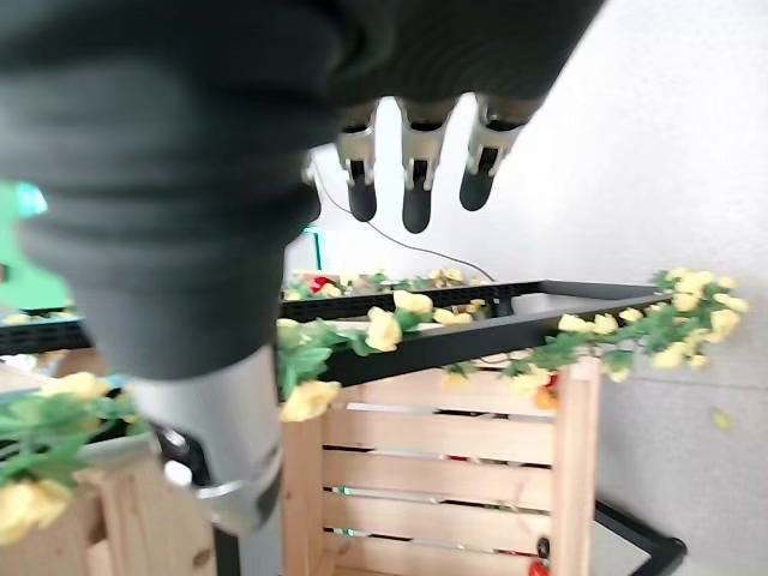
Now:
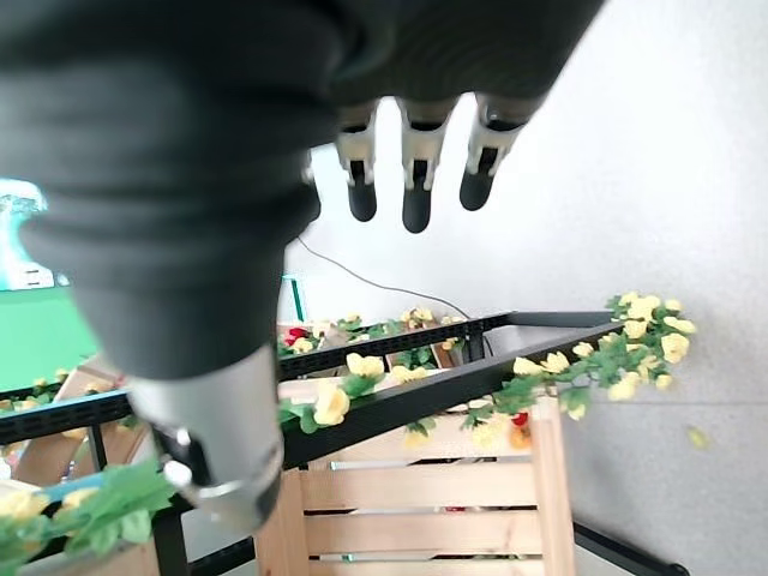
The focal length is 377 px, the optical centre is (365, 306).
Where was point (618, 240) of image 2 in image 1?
[675, 211]
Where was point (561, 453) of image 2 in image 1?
[593, 414]
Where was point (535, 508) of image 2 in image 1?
[550, 467]
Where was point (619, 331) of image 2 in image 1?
[668, 302]
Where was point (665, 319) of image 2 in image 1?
[716, 296]
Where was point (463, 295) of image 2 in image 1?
[493, 261]
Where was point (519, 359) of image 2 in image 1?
[567, 316]
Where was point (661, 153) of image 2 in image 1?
[738, 119]
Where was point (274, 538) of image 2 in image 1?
[294, 464]
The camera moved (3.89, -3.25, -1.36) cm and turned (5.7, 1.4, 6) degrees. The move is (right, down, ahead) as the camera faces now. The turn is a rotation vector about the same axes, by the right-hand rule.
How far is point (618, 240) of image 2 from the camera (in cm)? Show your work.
Same point in image 1: (675, 211)
Lens distortion: small
Without the rotation = (675, 211) rotated by (-5.7, -1.4, -6) degrees = (644, 222)
Disparity in x = 644 - 618 = 26 px
Pixels from centre = 644 - 365 = 279 px
Depth = (focal length * move right - pixels from centre * move ahead) / disparity = (377 * 3.89 - 279 * (-1.36)) / 26 = (1466.53 - (-379.44)) / 26 = 1845.97 / 26 = 71.0 cm
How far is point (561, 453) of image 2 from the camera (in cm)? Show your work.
Same point in image 1: (593, 414)
Lens distortion: small
Without the rotation = (593, 414) rotated by (-5.7, -1.4, -6) degrees = (599, 429)
Disparity in x = 599 - 561 = 38 px
Pixels from centre = 599 - 365 = 234 px
Depth = (focal length * move right - pixels from centre * move ahead) / disparity = (377 * 3.89 - 234 * (-1.36)) / 38 = (1466.53 - (-318.24)) / 38 = 1784.77 / 38 = 47.0 cm
